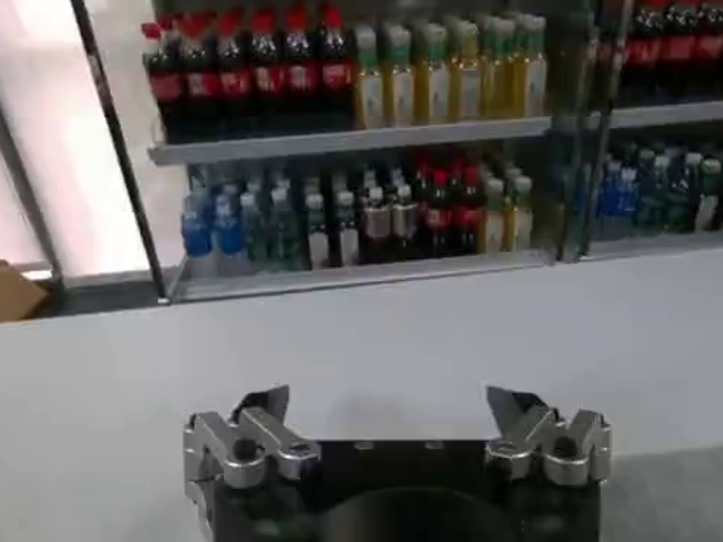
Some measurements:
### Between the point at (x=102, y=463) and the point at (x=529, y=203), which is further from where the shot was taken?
point at (x=529, y=203)

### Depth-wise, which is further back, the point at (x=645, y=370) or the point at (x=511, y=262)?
point at (x=511, y=262)

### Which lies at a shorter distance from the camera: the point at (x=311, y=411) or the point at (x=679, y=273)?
point at (x=311, y=411)

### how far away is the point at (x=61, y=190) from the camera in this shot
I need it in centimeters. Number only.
171

